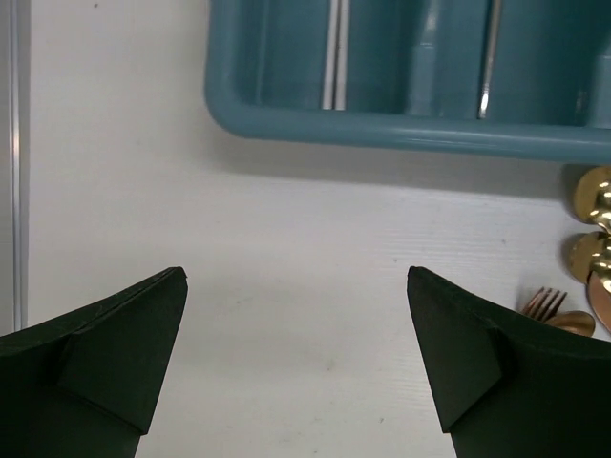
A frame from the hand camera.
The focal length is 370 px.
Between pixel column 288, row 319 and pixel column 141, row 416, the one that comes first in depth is pixel column 141, row 416.
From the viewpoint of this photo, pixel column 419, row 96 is 0.251 metres away.
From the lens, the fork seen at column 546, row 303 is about 0.303 metres away.
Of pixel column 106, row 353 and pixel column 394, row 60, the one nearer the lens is pixel column 106, row 353.
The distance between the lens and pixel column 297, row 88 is 0.299 metres.
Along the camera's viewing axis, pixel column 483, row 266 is 0.306 metres out.
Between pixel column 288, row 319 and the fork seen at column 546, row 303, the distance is 0.213 metres.
